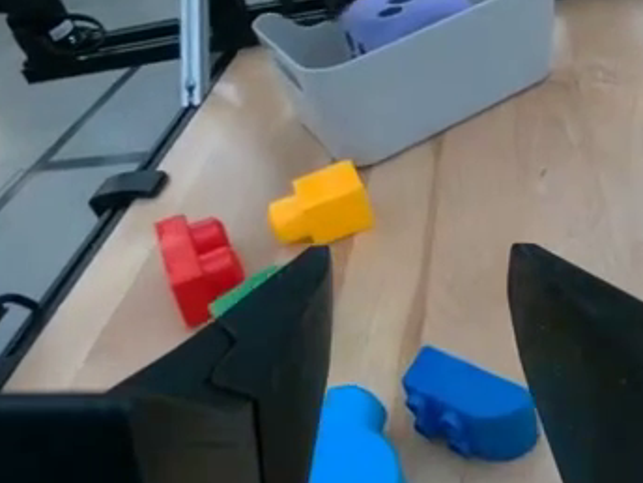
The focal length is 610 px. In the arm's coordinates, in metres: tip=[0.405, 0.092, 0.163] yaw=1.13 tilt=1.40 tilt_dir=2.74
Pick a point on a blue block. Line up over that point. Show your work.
Blue block: pixel (471, 407)
Spot straight below the gripper: below the picture
Gap right in the picture ~ 0.000 m
Gap up in the picture ~ 0.060 m
Picture right, in the arm's axes = (cos(yaw), sin(yaw)) = (cos(1.13), sin(1.13)) = (0.427, 0.904)
Picture up, in the arm's axes = (-sin(yaw), cos(yaw)) = (-0.904, 0.427)
Move = gap right * picture right + gap up * picture up = 0.000 * (0.427, 0.904) + 0.060 * (-0.904, 0.427) = (-0.054, 0.026) m
Target = tip + move = (0.405, 0.092) + (-0.054, 0.026) = (0.351, 0.118) m
Distance to move = sqrt((-0.054)**2 + 0.026**2) = 0.060 m
Already lined up (within 0.02 m)? 0.060 >= 0.02, so no
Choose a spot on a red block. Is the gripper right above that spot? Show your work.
Red block: pixel (204, 272)
Spot straight below the gripper: below the picture
Gap right in the picture ~ -0.126 m
Gap up in the picture ~ 0.163 m
Picture right, in the arm's axes = (cos(yaw), sin(yaw)) = (cos(1.13), sin(1.13)) = (0.427, 0.904)
Picture up, in the arm's axes = (-sin(yaw), cos(yaw)) = (-0.904, 0.427)
Move = gap right * picture right + gap up * picture up = -0.126 * (0.427, 0.904) + 0.163 * (-0.904, 0.427) = (-0.201, -0.044) m
Target = tip + move = (0.405, 0.092) + (-0.201, -0.044) = (0.204, 0.048) m
Distance to move = sqrt((-0.201)**2 + (-0.044)**2) = 0.206 m
Lined up (within 0.02 m)? 0.206 >= 0.02, so no
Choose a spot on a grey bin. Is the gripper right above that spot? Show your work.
Grey bin: pixel (376, 102)
Spot straight below the gripper: below the picture
Gap right in the picture ~ -0.023 m
Gap up in the picture ~ 0.261 m
Picture right, in the arm's axes = (cos(yaw), sin(yaw)) = (cos(1.13), sin(1.13)) = (0.427, 0.904)
Picture up, in the arm's axes = (-sin(yaw), cos(yaw)) = (-0.904, 0.427)
Move = gap right * picture right + gap up * picture up = -0.023 * (0.427, 0.904) + 0.261 * (-0.904, 0.427) = (-0.246, 0.091) m
Target = tip + move = (0.405, 0.092) + (-0.246, 0.091) = (0.159, 0.183) m
Distance to move = sqrt((-0.246)**2 + 0.091**2) = 0.262 m
Lined up (within 0.02 m)? 0.262 >= 0.02, so no
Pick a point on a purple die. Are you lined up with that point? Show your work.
Purple die: pixel (391, 12)
Spot straight below the gripper: below the picture
Gap right in the picture ~ -0.001 m
Gap up in the picture ~ 0.315 m
Picture right, in the arm's axes = (cos(yaw), sin(yaw)) = (cos(1.13), sin(1.13)) = (0.427, 0.904)
Picture up, in the arm's axes = (-sin(yaw), cos(yaw)) = (-0.904, 0.427)
Move = gap right * picture right + gap up * picture up = -0.001 * (0.427, 0.904) + 0.315 * (-0.904, 0.427) = (-0.285, 0.134) m
Target = tip + move = (0.405, 0.092) + (-0.285, 0.134) = (0.120, 0.226) m
Distance to move = sqrt((-0.285)**2 + 0.134**2) = 0.315 m
Lined up (within 0.02 m)? 0.315 >= 0.02, so no
